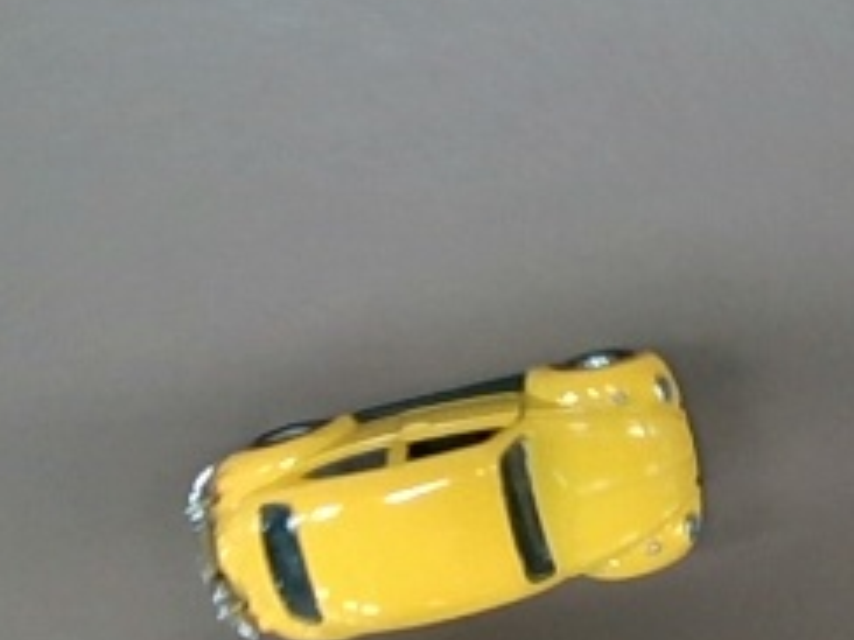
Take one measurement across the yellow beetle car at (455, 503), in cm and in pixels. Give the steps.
Actual size: about 10.9 cm
Edges: (209, 564), (698, 445)
Size in the image = sqrt((698 - 209)^2 + (564 - 445)^2) = 503 px
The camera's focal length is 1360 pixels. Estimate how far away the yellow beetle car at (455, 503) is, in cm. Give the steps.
Depth = focal length * actual size / size in the image = 1360 * 10.9 / 503 = 29.5 cm
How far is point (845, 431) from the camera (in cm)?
30.8
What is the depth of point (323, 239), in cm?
29.6
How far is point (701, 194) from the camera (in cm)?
29.7
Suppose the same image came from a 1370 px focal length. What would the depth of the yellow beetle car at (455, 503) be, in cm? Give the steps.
Depth = focal length * actual size / size in the image = 1370 * 10.9 / 503 = 29.7 cm
